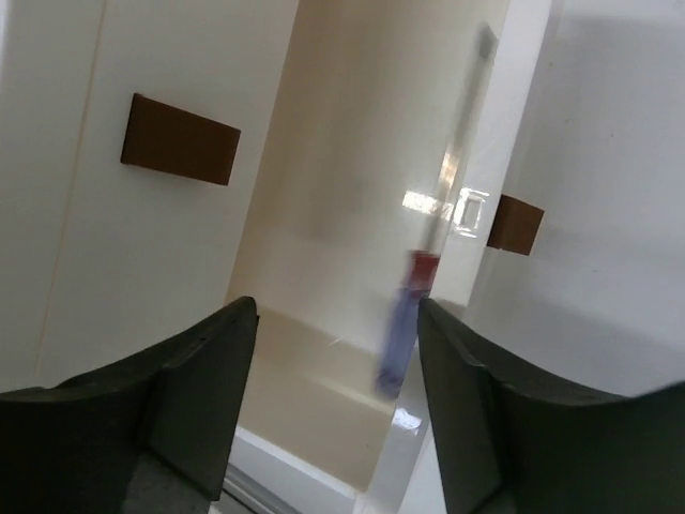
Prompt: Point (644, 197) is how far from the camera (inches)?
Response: 9.7 in

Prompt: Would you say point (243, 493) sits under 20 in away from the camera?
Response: yes

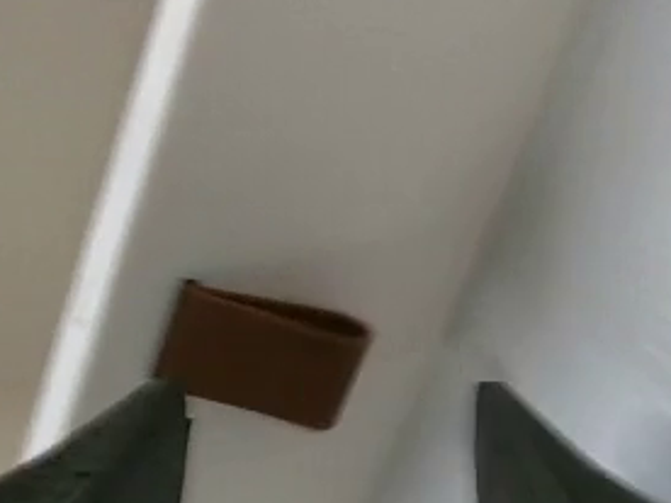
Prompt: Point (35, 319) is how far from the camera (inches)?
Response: 11.9 in

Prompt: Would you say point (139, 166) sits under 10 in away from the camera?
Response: yes

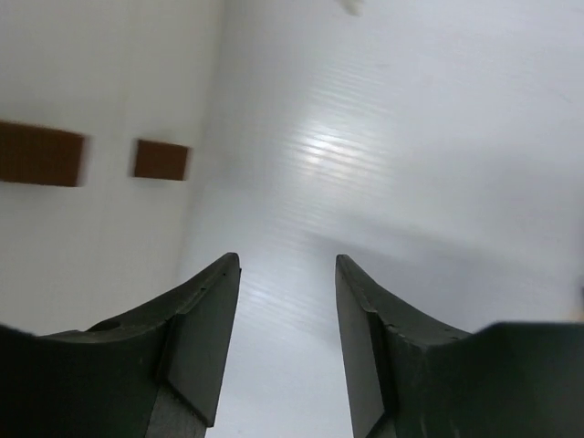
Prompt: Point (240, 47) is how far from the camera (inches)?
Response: 8.9 in

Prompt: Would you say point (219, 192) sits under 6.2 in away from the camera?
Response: no

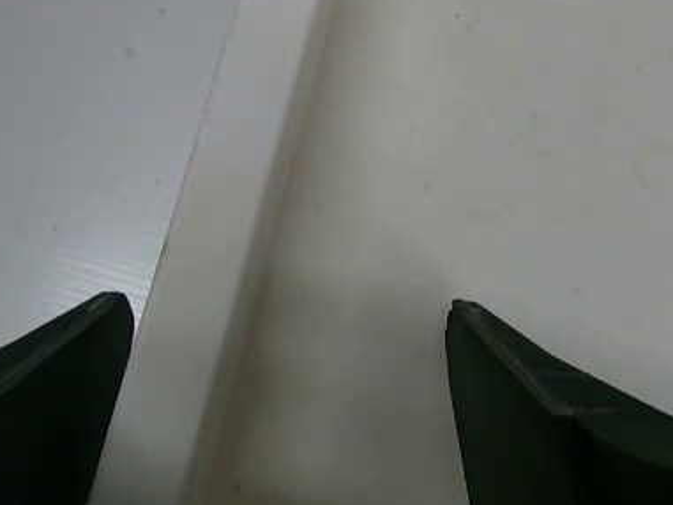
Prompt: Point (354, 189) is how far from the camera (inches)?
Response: 6.0 in

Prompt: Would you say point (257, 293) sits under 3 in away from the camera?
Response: no

